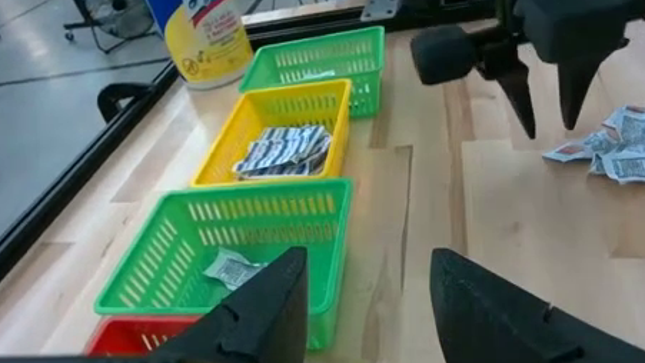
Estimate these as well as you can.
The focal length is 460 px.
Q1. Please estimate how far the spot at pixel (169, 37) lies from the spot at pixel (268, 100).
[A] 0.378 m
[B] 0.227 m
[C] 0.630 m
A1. [B]

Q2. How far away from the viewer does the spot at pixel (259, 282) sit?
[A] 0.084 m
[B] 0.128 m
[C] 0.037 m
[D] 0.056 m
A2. [A]

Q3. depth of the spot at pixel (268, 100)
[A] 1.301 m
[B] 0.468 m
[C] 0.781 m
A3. [B]

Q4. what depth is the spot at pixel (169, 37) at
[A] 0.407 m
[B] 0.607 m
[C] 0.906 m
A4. [B]

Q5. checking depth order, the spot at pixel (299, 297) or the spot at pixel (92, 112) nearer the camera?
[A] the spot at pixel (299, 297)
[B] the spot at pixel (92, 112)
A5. [A]

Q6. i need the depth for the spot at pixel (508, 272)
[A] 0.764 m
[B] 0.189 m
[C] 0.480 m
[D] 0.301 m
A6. [D]

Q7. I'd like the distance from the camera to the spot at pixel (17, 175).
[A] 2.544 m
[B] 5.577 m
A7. [A]

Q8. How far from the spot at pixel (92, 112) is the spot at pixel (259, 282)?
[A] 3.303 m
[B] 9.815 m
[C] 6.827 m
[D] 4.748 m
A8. [A]

